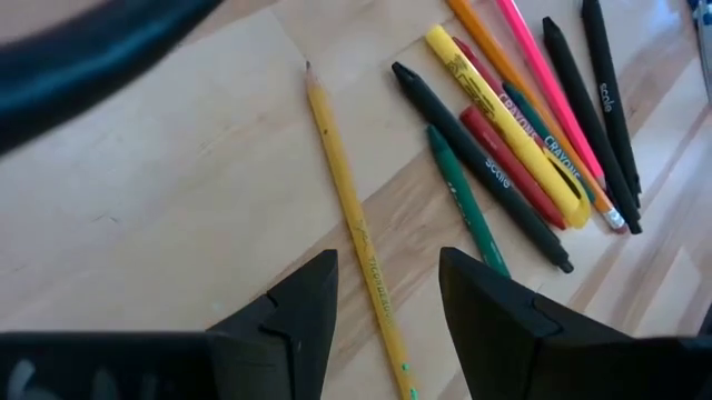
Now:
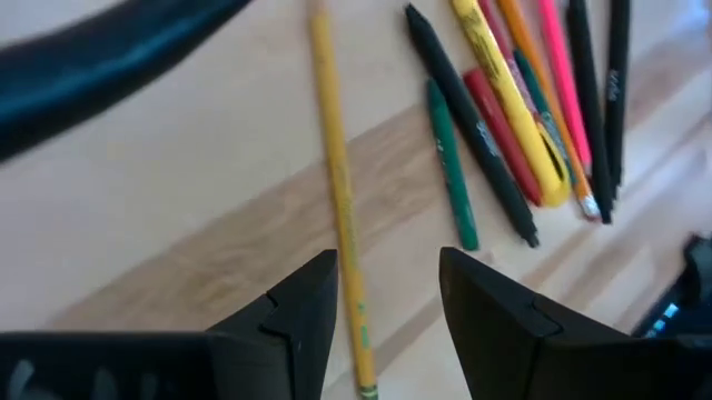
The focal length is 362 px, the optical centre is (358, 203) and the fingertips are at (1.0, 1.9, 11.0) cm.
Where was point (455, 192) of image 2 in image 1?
[476, 230]
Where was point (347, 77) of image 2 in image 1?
[351, 139]
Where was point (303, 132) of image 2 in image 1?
[317, 200]
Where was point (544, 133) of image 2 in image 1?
[551, 157]
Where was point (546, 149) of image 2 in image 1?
[557, 171]
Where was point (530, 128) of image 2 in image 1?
[535, 153]
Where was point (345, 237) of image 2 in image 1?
[375, 296]
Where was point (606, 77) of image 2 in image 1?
[598, 91]
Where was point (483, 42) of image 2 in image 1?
[473, 83]
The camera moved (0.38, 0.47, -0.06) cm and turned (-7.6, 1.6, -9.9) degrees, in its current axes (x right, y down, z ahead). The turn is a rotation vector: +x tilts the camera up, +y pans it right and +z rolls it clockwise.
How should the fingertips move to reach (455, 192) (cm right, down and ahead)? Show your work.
In image 1: (476, 230)
Lens distortion: small
With the camera's turn undone = (476, 230) rotated by (7.6, -1.6, 9.9) degrees = (462, 201)
Parallax in y = 201 - 192 = 9 px, too small to triangulate
Depth ~ 17.7 cm
Right of the camera = (x - centre x) * depth / focal length = (455 - 358) * 17.7 / 362 = 4.7 cm
Down from the camera = (y - centre y) * depth / focal length = (192 - 203) * 17.7 / 362 = -0.5 cm
Offset = (right, down, depth) - fingertips = (4.7, -0.5, 17.7) - (1.0, 1.9, 11.0) = (3.7, -2.4, 6.7) cm
Would the fingertips close on that exact spot? no
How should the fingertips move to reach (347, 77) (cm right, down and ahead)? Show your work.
In image 1: (351, 139)
Lens distortion: small, but the point shifts too little to triangulate reliably
Depth ~ 15.0 cm
Right of the camera = (x - centre x) * depth / focal length = (347 - 358) * 15.0 / 362 = -0.5 cm
Down from the camera = (y - centre y) * depth / focal length = (77 - 203) * 15.0 / 362 = -5.2 cm
Offset = (right, down, depth) - fingertips = (-0.5, -5.2, 15.0) - (1.0, 1.9, 11.0) = (-1.5, -7.1, 4.0) cm
Would the fingertips close on that exact spot? no
